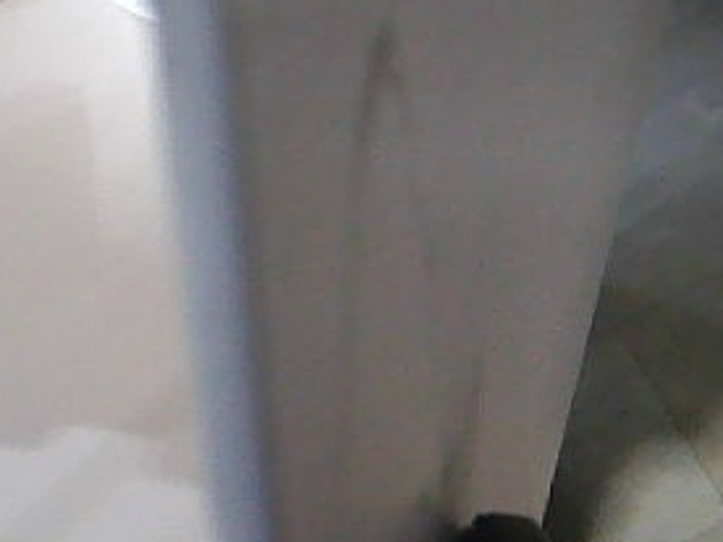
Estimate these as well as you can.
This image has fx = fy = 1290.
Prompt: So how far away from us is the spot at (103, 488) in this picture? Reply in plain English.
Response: Close to 29 centimeters.

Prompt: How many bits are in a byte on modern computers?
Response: Eight

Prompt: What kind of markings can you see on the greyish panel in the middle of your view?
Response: Dark, blurry streaks

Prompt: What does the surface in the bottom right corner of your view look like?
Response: A tiled floor

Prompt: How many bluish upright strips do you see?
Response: One

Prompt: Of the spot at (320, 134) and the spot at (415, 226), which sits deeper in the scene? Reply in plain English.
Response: Looks like the spot at (415, 226).

